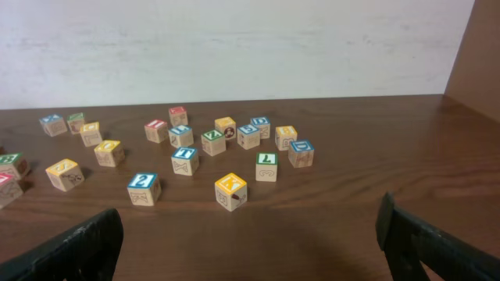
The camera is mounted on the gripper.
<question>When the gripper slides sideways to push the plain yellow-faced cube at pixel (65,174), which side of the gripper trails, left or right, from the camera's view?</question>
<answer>right</answer>
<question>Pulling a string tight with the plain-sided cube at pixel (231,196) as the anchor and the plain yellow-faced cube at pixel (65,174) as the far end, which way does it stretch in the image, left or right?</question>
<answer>left</answer>
